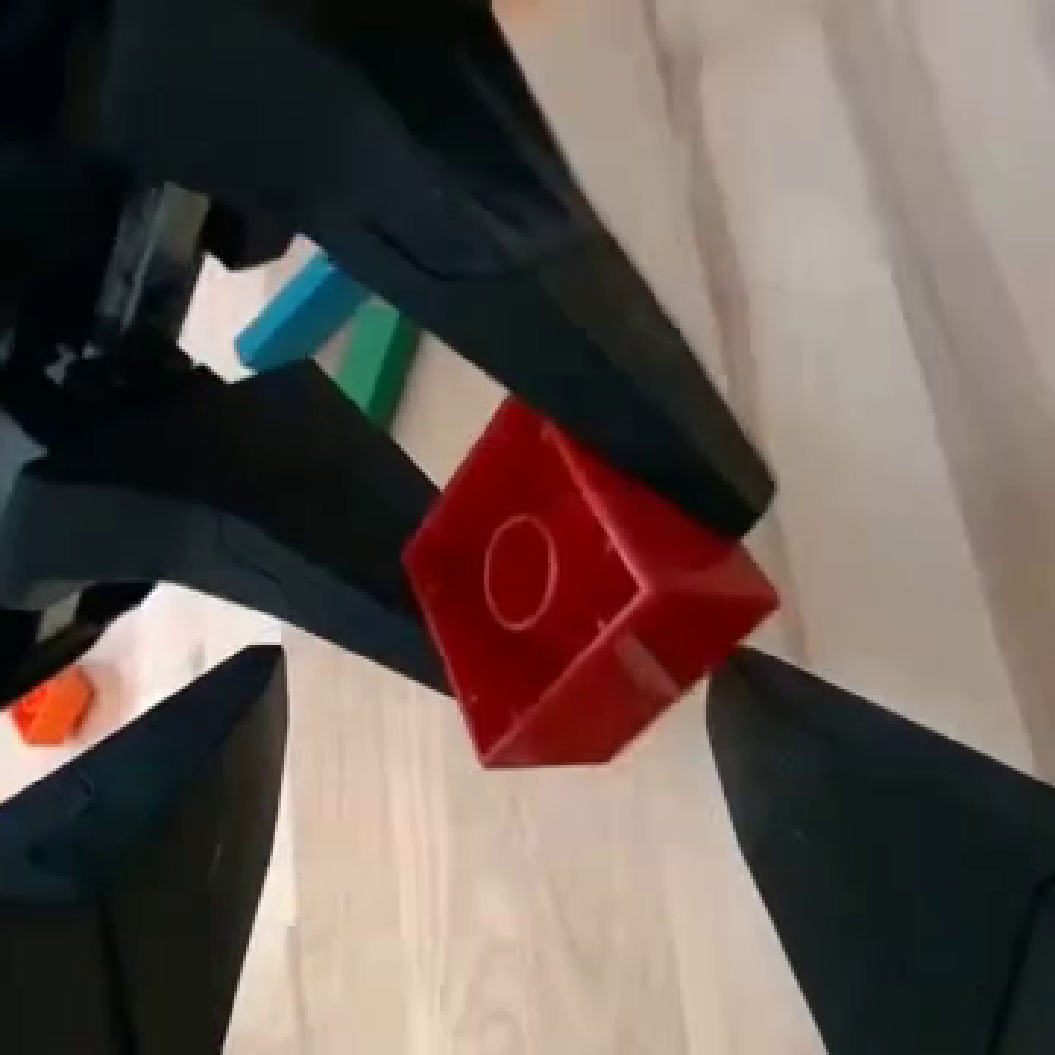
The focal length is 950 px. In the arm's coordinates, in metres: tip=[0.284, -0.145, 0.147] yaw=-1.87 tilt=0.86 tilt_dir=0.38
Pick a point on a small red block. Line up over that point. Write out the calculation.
Small red block: pixel (590, 599)
Where the gripper would land: (494, 702)
Error right in the picture ≈ 0.018 m
Error up in the picture ≈ 0.008 m
Picture right, in the arm's axes = (cos(yaw), sin(yaw)) = (cos(-1.87), sin(-1.87)) = (-0.295, -0.956)
Picture up, in the arm's axes = (-sin(yaw), cos(yaw)) = (0.956, -0.295)
Move = error right × picture right + error up × picture up = 0.018 × (-0.295, -0.956) + 0.008 × (0.956, -0.295) = (0.002, -0.020) m
Goal = tip + move = (0.284, -0.145) + (0.002, -0.020) = (0.286, -0.165) m
Distance to move = √(0.002² + (-0.020)²) = 0.02010 m
Already lined up (within 0.02 m)? 0.02010 ≥ 0.02, so no
